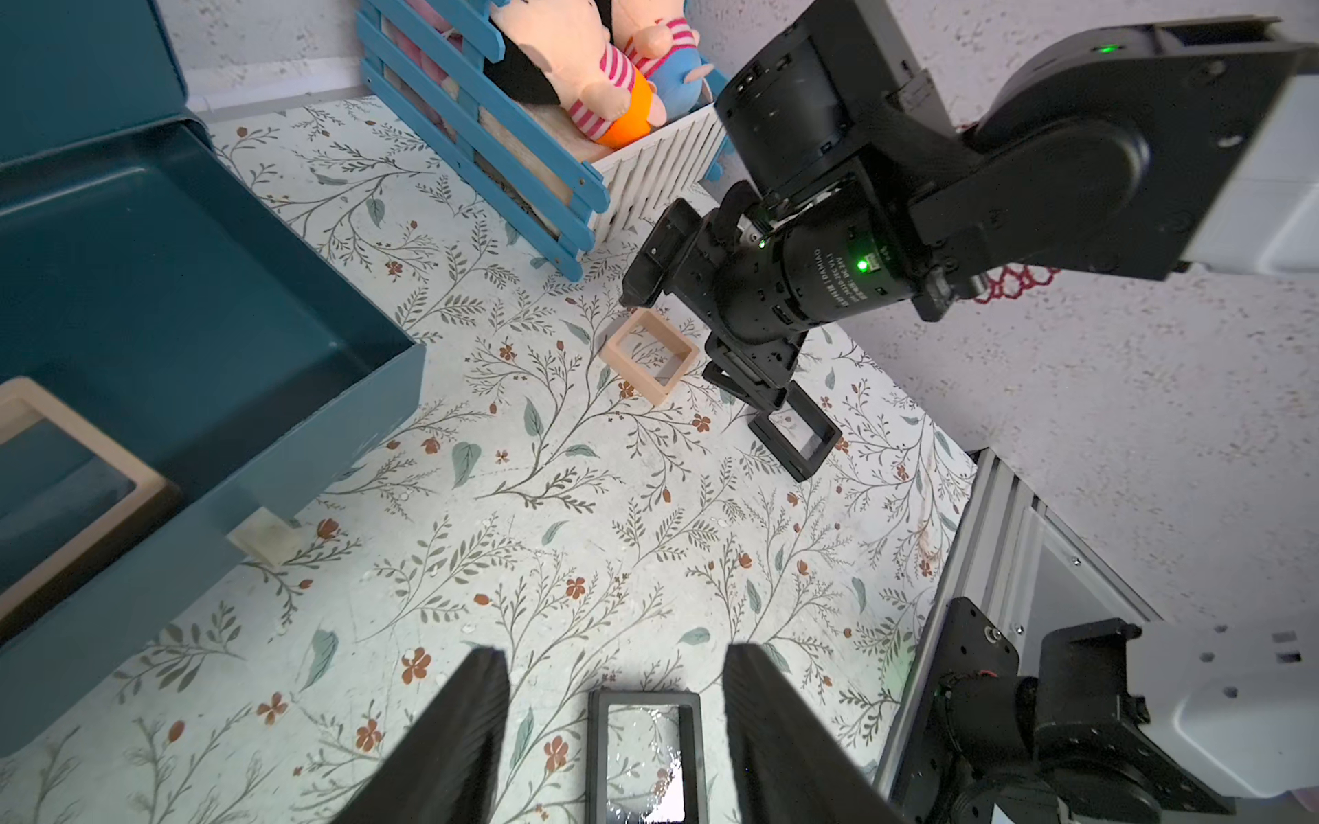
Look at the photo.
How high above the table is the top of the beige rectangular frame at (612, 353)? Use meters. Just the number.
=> 0.016
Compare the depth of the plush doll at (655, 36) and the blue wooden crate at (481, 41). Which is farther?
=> plush doll
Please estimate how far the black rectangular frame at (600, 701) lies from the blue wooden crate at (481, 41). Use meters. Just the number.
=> 0.449
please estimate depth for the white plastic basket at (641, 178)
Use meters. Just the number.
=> 0.455
